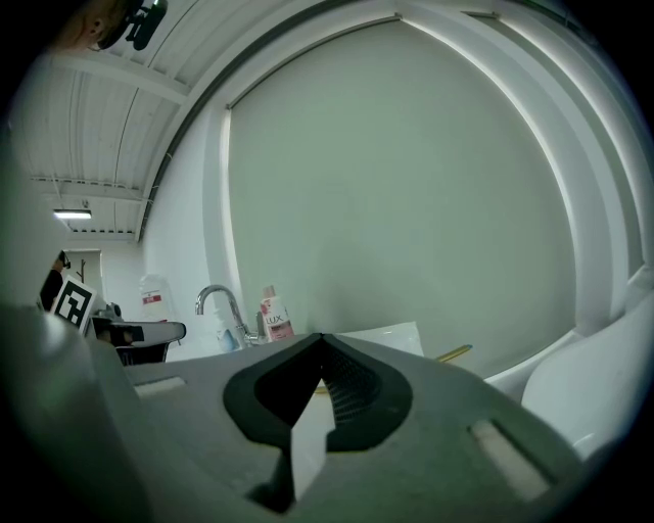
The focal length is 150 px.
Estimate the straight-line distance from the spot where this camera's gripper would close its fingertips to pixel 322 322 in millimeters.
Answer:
479

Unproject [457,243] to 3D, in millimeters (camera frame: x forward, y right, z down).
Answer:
(371, 382, -51)

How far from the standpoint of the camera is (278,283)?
633 millimetres

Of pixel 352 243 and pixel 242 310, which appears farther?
pixel 242 310

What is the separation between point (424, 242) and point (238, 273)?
2.746 feet

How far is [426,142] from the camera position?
38.2 centimetres

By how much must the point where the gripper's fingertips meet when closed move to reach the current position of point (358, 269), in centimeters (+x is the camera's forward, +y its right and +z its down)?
(38.7, 11.0, -2.7)

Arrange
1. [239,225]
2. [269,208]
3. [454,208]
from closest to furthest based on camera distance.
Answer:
[454,208]
[269,208]
[239,225]

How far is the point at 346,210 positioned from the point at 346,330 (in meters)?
0.413

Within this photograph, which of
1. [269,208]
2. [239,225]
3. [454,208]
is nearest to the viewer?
[454,208]

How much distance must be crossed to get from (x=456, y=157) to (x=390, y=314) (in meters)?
0.549

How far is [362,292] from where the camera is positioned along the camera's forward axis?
491 mm

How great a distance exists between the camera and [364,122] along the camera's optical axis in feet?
1.505

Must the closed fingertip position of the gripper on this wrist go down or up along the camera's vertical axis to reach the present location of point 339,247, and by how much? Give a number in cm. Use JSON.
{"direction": "up", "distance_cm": 9.8}

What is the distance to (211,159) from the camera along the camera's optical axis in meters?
0.720

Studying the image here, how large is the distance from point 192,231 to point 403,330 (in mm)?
1048

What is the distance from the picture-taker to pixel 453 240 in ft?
1.233

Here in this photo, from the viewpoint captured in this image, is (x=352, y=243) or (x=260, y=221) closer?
(x=352, y=243)

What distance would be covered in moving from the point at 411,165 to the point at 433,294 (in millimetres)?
408

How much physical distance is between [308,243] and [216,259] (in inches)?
19.87

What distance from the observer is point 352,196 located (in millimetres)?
494

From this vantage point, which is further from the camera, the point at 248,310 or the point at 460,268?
the point at 248,310

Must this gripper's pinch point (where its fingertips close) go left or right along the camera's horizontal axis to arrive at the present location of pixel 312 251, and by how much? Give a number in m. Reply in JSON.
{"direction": "left", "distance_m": 0.045}

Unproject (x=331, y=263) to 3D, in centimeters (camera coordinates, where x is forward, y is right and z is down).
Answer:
(53.2, 1.8, 0.7)

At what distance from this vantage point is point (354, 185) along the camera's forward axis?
489 millimetres

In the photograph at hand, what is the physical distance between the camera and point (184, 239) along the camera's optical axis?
29.27 inches

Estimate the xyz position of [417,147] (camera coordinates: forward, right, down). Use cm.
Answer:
(39.6, 29.9, -37.3)
